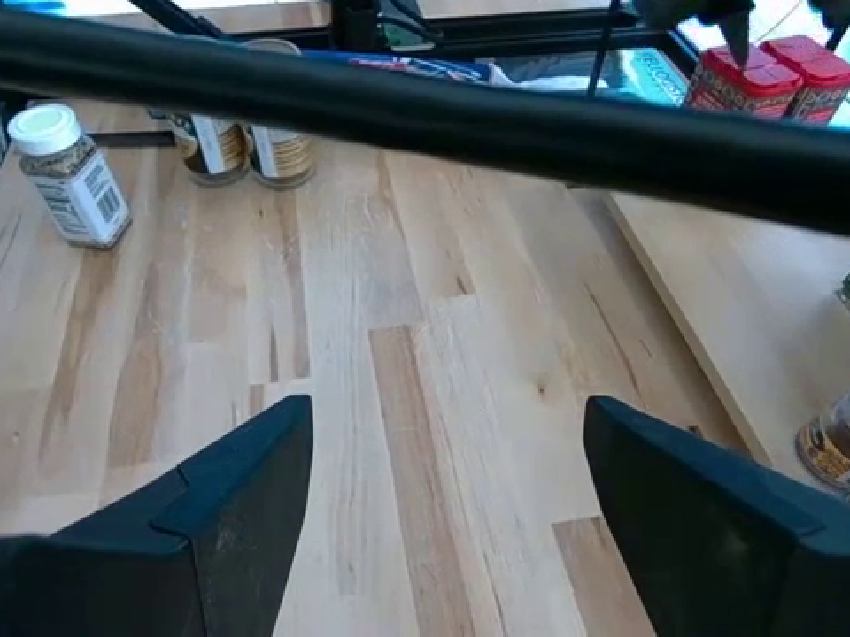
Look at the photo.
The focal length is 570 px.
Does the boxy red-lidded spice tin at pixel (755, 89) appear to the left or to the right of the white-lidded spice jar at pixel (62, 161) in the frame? Right.
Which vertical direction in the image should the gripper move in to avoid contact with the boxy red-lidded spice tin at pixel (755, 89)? Down.
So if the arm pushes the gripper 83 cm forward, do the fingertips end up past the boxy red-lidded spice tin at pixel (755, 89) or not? Yes.
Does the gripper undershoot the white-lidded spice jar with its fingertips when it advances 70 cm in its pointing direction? No.
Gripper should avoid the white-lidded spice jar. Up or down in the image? Down.
